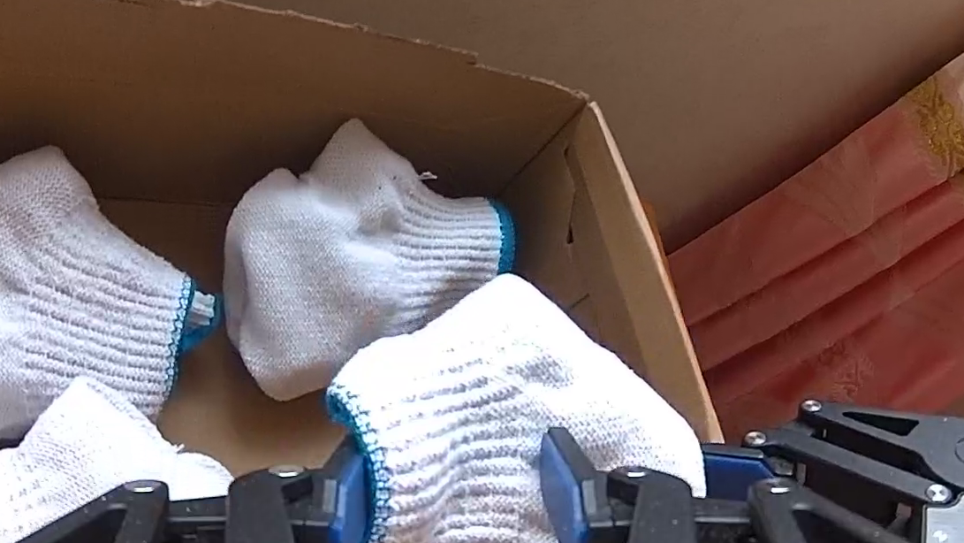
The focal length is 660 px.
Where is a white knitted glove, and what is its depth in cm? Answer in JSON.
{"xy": [341, 255], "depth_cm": 23.3}
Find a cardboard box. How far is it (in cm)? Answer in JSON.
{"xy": [170, 99], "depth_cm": 21.3}
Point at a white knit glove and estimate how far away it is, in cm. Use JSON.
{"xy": [450, 410], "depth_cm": 14.3}
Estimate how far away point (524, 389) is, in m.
0.156
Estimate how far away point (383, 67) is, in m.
0.232
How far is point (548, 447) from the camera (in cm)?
14.0
